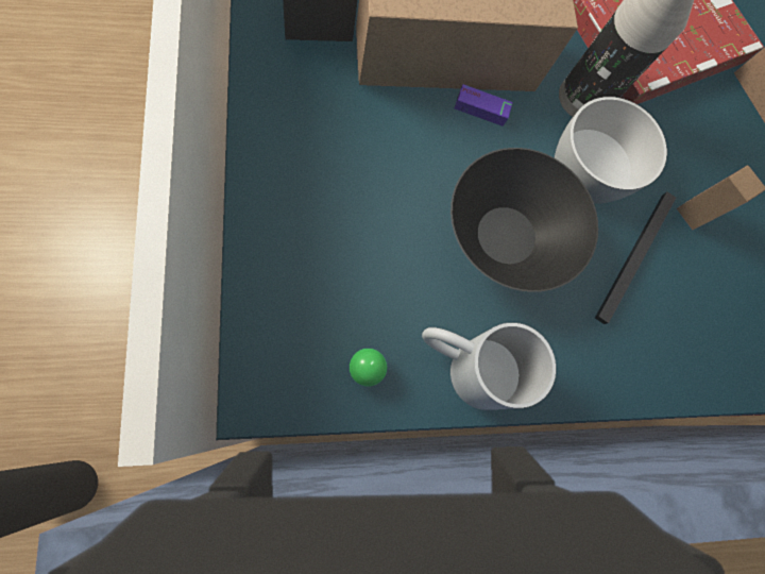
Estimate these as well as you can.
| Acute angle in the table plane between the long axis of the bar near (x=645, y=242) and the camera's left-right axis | 56° |
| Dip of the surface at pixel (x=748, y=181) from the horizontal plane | 0° |
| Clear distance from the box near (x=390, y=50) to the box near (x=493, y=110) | 0.006 m |
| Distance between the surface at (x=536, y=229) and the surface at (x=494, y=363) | 0.152 m |
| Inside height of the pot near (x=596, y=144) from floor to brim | 0.049 m |
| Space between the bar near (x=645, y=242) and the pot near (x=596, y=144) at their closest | 0.035 m |
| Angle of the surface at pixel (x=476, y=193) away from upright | 41° |
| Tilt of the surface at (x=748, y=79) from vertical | 0° |
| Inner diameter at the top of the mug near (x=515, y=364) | 0.065 m |
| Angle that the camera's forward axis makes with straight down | 17° |
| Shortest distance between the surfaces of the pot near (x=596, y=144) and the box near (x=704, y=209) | 0.053 m |
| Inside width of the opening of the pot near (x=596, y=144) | 0.099 m |
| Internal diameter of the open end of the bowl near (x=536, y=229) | 0.144 m |
